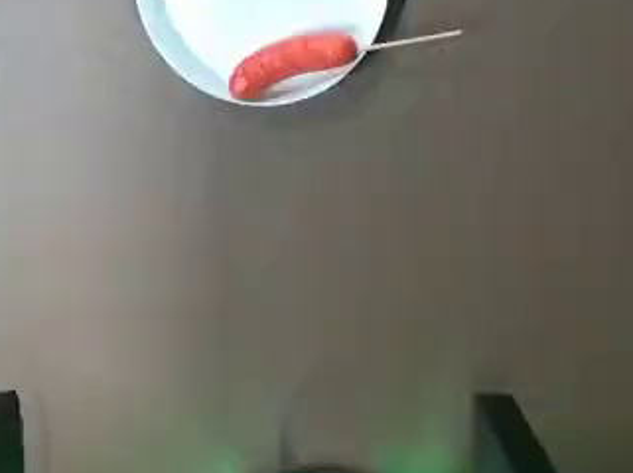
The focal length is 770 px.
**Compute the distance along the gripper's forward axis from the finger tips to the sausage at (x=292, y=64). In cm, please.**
Estimated 40.8 cm.

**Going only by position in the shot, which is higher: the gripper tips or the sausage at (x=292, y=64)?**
The sausage at (x=292, y=64) is higher in the shot.

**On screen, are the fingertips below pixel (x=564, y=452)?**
No.

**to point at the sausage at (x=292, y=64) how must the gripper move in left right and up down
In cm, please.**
0.6 cm to the right and 5.8 cm up, then it's aligned.

